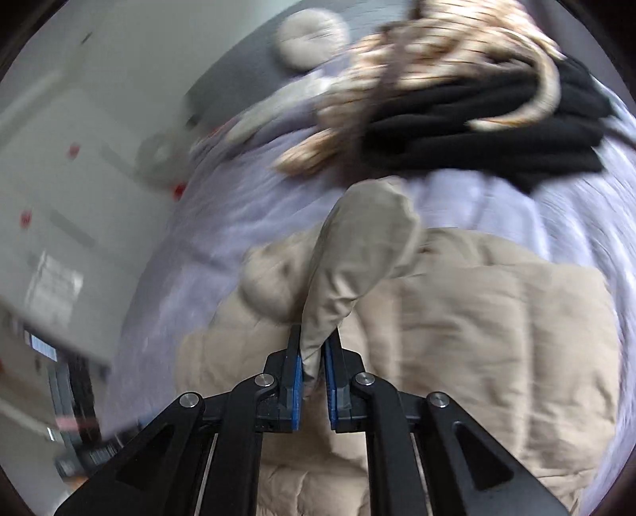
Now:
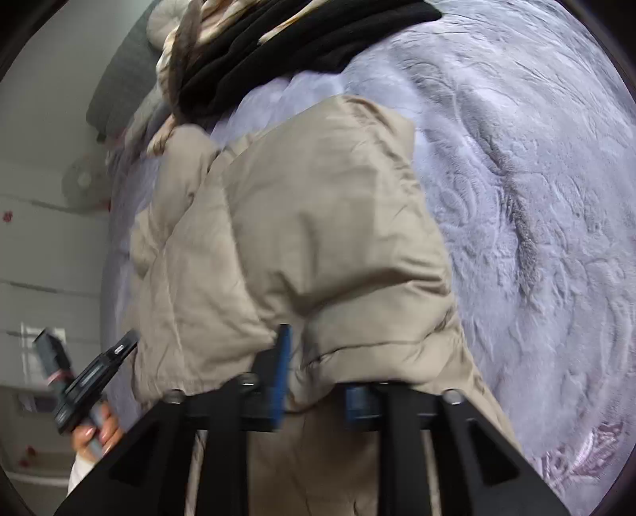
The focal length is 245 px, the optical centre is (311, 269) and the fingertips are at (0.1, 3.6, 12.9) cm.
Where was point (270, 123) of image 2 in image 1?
[480, 225]
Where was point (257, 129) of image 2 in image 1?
[465, 221]
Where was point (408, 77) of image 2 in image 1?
[586, 235]
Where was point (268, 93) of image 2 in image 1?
[468, 184]
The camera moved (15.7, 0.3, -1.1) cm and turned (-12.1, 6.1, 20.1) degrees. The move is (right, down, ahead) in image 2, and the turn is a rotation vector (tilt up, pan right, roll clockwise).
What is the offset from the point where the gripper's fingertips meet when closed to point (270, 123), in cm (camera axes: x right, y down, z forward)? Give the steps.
Same point in image 1: (480, 225)
Lens distortion: too large to triangulate
Depth by eye ≈ 21.1 cm
Right of the camera ≈ -4.1 cm
Down from the camera ≈ -14.6 cm
From the fingertips = (right, down, depth) − fingertips = (-4.1, -14.6, 21.1) − (0.1, 3.6, 12.9) = (-4.2, -18.2, 8.2) cm
Between the fingers? no
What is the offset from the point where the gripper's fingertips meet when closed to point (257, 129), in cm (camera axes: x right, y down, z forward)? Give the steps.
Same point in image 1: (465, 221)
Lens distortion: too large to triangulate
Depth by eye ≈ 21.9 cm
Right of the camera ≈ -5.6 cm
Down from the camera ≈ -14.6 cm
From the fingertips = (right, down, depth) − fingertips = (-5.6, -14.6, 21.9) − (0.1, 3.6, 12.9) = (-5.7, -18.2, 9.0) cm
Between the fingers? no
